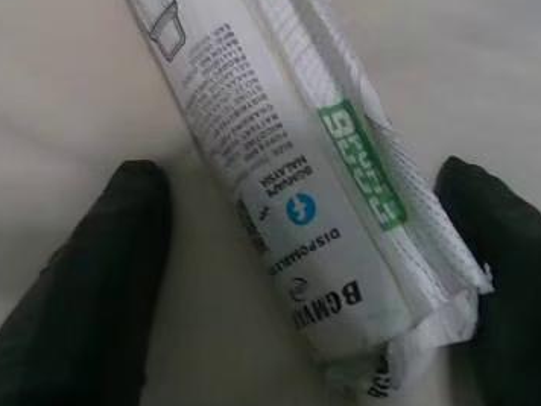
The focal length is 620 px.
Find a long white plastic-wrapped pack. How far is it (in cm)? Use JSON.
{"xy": [234, 55], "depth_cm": 9.7}
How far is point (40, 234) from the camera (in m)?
0.100
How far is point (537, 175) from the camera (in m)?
0.108
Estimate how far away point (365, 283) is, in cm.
8.3
